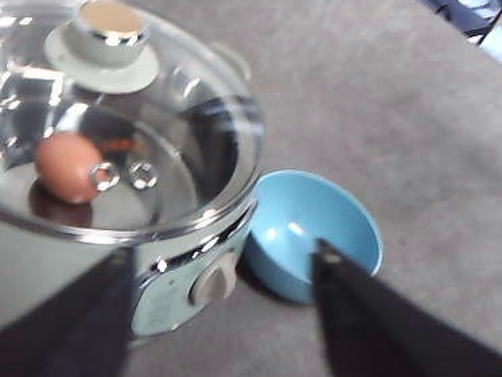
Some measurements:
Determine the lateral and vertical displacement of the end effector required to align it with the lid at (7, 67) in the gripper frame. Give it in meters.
left: 0.153 m; down: 0.033 m
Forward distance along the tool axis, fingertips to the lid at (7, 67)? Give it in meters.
0.305 m
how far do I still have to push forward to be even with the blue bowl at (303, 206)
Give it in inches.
14.5 in
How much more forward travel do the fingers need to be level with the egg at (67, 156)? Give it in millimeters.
273 mm
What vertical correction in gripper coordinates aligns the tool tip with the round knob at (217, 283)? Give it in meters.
down: 0.145 m
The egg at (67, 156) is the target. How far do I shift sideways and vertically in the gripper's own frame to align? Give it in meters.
left: 0.108 m; down: 0.088 m
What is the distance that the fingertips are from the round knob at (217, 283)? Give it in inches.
9.9 in
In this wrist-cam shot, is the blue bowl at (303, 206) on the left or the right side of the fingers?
right
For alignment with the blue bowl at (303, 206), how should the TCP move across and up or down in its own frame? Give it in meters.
right: 0.069 m; down: 0.175 m
